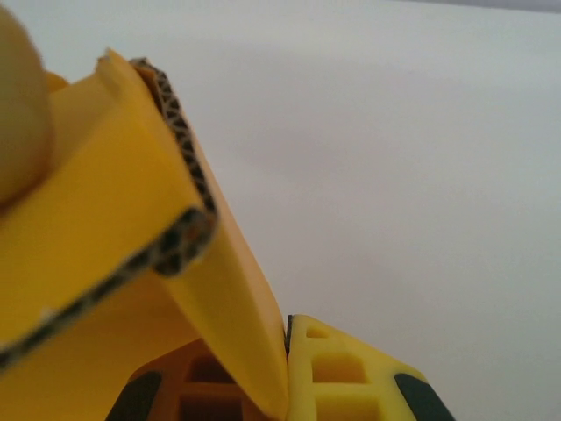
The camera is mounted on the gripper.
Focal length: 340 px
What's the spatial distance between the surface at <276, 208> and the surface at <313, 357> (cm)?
21.1cm.

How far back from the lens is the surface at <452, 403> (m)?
0.205m.

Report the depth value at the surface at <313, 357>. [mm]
71mm.

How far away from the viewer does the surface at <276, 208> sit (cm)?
27.9cm.

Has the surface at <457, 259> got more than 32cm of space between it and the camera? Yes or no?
No.

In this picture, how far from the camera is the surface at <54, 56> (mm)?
407mm.

